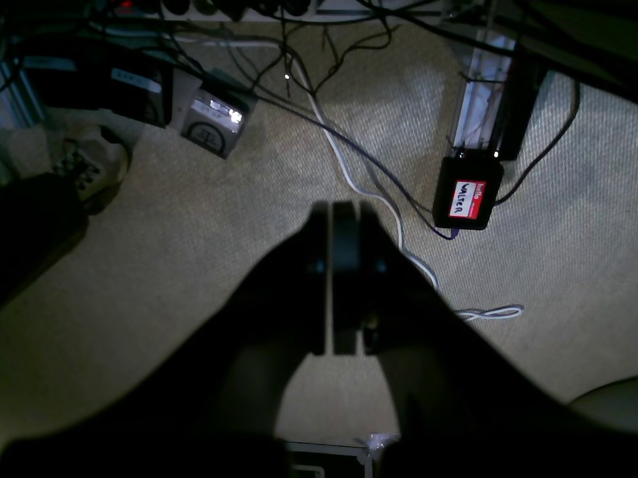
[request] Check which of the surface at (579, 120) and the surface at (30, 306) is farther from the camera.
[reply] surface at (30, 306)
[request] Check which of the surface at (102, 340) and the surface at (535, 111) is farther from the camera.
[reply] surface at (102, 340)
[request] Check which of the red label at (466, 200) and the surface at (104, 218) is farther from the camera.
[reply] surface at (104, 218)
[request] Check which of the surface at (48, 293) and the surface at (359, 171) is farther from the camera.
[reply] surface at (48, 293)
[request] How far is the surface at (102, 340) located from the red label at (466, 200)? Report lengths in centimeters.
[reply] 115.8
